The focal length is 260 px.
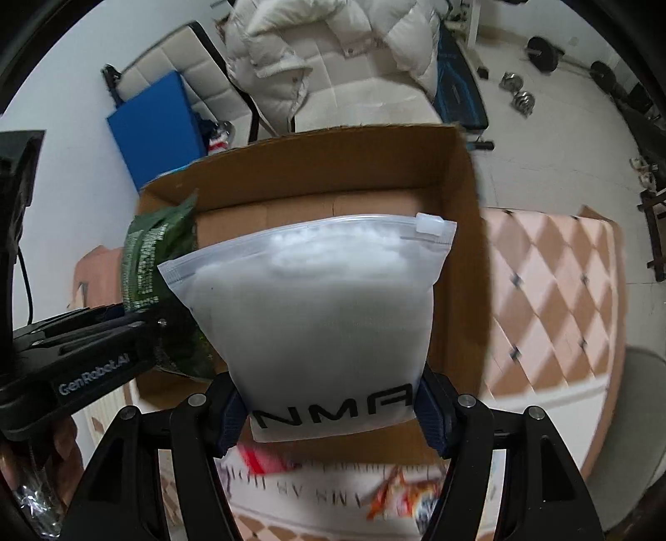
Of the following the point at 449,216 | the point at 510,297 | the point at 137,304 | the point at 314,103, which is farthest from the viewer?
the point at 314,103

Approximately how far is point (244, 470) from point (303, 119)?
0.80 m

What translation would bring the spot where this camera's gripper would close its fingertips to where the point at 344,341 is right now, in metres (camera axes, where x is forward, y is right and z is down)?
(-0.048, 0.003, -0.017)

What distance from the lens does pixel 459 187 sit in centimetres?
16.5

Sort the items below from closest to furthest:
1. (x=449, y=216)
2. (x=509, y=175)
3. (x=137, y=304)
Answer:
(x=137, y=304), (x=449, y=216), (x=509, y=175)

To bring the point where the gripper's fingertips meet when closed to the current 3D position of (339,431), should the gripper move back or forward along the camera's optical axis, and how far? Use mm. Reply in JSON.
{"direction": "back", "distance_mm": 36}

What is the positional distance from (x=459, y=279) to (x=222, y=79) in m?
0.79

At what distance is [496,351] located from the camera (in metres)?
0.22

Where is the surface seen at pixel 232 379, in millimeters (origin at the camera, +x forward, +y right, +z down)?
(88, -38, 37)

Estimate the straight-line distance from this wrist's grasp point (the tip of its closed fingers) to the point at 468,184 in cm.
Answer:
13.8

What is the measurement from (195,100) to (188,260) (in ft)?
2.71

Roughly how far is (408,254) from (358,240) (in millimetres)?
17

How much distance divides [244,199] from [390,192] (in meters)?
0.16

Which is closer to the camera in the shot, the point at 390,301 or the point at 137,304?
the point at 390,301

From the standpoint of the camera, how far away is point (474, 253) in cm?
15.6

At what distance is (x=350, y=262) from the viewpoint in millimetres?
80

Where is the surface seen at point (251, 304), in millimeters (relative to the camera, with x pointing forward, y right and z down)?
(82, -27, 7)

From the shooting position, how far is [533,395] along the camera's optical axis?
20.6cm

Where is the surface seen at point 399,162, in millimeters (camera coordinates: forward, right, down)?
(203, 59, -104)

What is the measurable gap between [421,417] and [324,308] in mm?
56

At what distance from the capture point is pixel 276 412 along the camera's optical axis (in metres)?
0.09

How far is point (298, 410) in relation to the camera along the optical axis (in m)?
0.09

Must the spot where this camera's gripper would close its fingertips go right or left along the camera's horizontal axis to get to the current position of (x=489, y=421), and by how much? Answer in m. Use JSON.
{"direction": "right", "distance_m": 0.047}

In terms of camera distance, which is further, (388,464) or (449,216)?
(388,464)

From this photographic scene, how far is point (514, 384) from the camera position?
0.21 m

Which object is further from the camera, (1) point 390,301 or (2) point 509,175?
(2) point 509,175

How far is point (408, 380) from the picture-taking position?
86 millimetres
